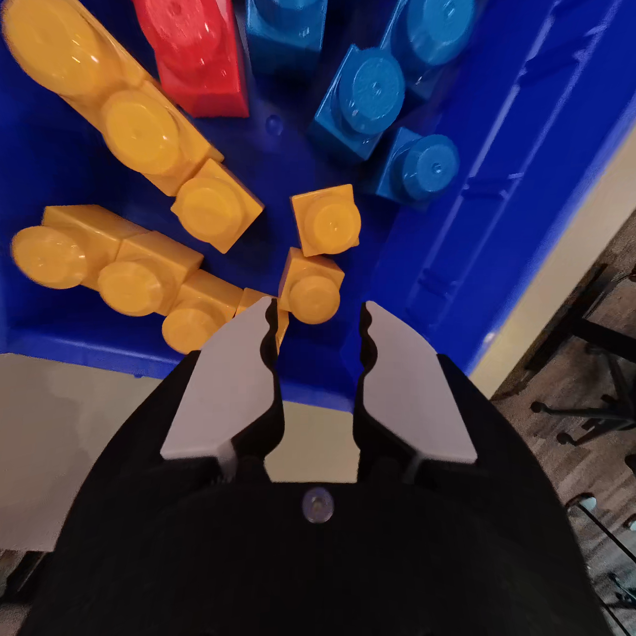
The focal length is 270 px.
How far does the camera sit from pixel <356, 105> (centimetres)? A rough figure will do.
11
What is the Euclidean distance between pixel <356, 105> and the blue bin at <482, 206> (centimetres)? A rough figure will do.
7
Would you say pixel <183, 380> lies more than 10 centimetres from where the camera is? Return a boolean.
False
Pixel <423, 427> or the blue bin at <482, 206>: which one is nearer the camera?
pixel <423, 427>
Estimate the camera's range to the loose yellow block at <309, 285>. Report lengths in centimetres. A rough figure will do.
13
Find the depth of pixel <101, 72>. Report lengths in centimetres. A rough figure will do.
9
